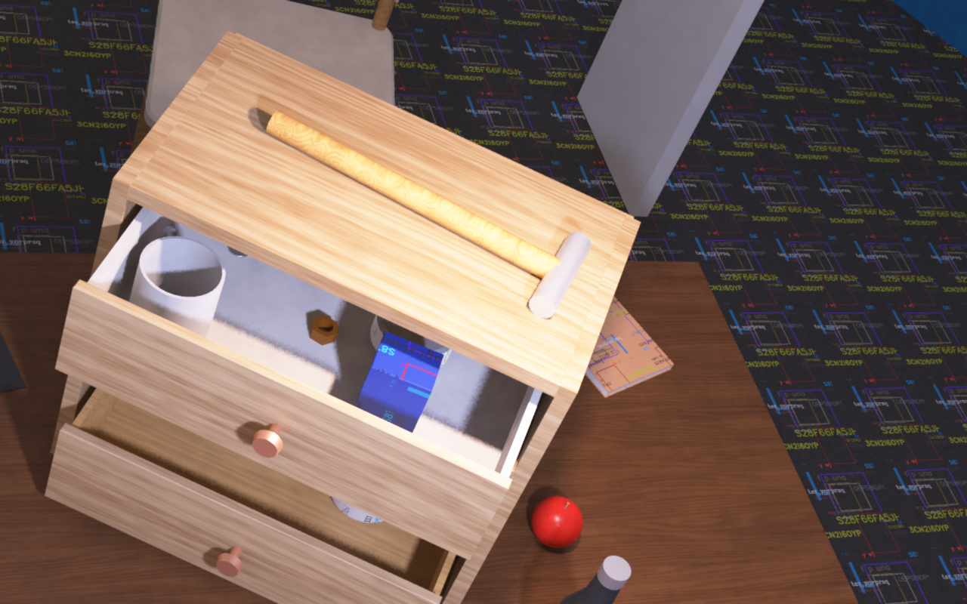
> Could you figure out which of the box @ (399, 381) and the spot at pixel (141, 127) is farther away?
spot at pixel (141, 127)
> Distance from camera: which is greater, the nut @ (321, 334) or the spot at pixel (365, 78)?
spot at pixel (365, 78)
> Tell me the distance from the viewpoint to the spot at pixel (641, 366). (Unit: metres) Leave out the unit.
2.26
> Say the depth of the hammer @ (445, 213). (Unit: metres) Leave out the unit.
1.68
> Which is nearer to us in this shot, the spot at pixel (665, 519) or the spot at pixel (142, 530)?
spot at pixel (142, 530)
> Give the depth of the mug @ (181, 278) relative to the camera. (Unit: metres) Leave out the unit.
1.69
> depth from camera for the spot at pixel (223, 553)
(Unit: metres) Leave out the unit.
1.80
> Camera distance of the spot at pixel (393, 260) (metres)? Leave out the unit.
1.65
